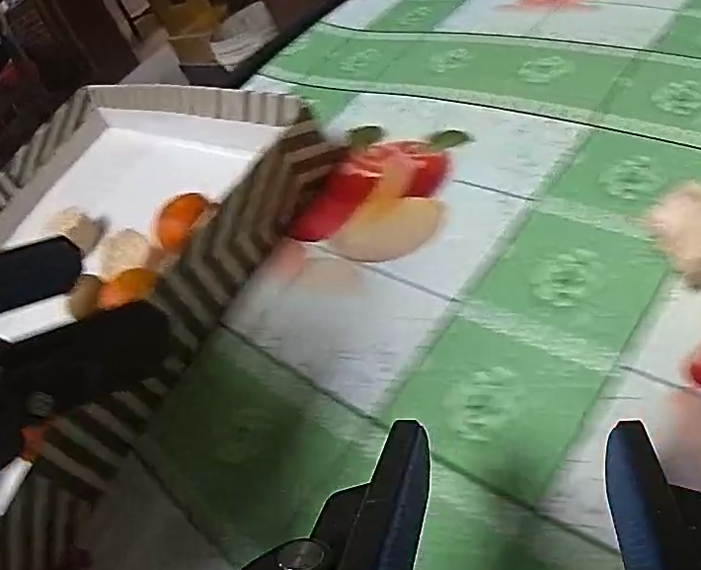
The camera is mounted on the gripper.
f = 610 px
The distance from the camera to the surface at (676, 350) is 15 cm.
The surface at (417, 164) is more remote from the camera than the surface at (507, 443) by 10 cm.
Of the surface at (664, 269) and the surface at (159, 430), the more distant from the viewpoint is the surface at (159, 430).
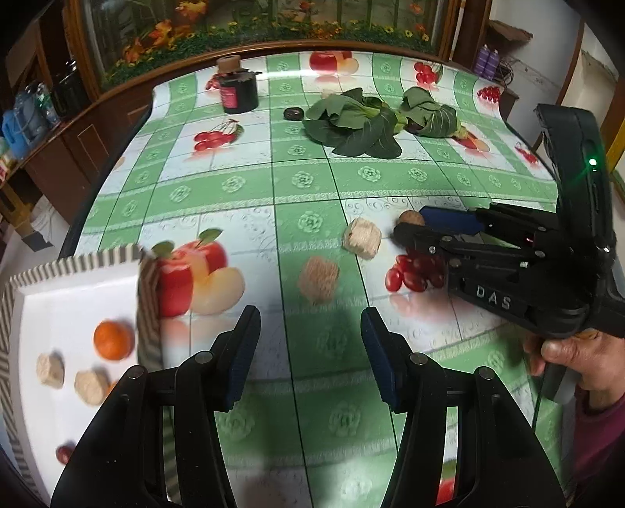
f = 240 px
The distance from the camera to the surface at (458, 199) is 22 cm.
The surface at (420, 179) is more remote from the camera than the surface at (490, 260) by 13 cm.
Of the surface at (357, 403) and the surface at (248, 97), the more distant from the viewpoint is the surface at (248, 97).
